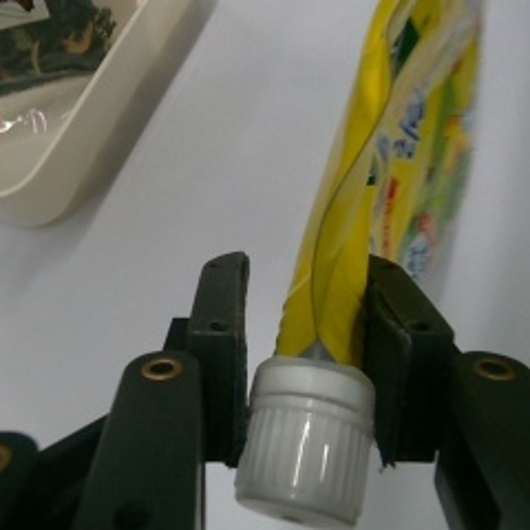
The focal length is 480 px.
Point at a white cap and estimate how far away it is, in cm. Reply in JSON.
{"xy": [310, 431], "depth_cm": 7.5}
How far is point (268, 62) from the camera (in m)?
0.305
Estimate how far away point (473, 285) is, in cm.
24.5
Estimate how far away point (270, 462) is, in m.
0.075
